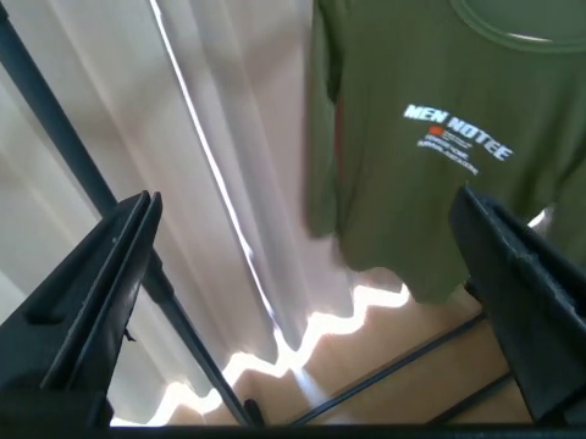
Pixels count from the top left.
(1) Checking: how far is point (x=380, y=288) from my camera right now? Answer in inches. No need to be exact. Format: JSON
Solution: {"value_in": 40}
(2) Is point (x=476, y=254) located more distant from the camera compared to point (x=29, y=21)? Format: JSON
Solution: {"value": false}
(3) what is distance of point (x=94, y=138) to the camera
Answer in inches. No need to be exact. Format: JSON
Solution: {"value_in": 20}
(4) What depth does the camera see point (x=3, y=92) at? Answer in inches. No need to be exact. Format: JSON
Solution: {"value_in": 17}
